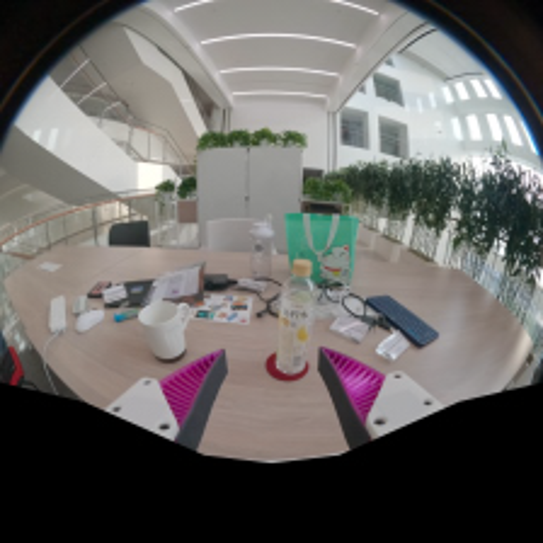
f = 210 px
Prompt: Along the viewing direction, how far away is the spot at pixel (132, 168) in inches? Roughly is fine. Reply in plain English.
Response: About 143 inches.

Prompt: Estimate the true distance between the spot at pixel (132, 241) and the spot at pixel (437, 233). Report lengths in inches. Roughly is fine. Reply in plain English.
Response: Roughly 140 inches.

Prompt: In this picture, how far from the camera is the spot at pixel (437, 233) in inches? Roughly is fine. Reply in plain English.
Response: 88 inches, roughly.

Prompt: What's the spatial distance between the spot at pixel (132, 168) and the spot at pixel (289, 304) in inches? Roughly is fine. Reply in plain English.
Response: It's about 205 inches.

Prompt: What's the depth to the spot at pixel (132, 241) in inches? Roughly is fine. Reply in plain English.
Response: Around 58 inches.

Prompt: Check whether the distance from the camera to the spot at pixel (253, 328) is below 16 inches.
Response: nope

Prompt: What's the spatial distance between the spot at pixel (122, 343) and the spot at pixel (253, 328) in inches? Roughly is fine. Reply in plain English.
Response: 14 inches

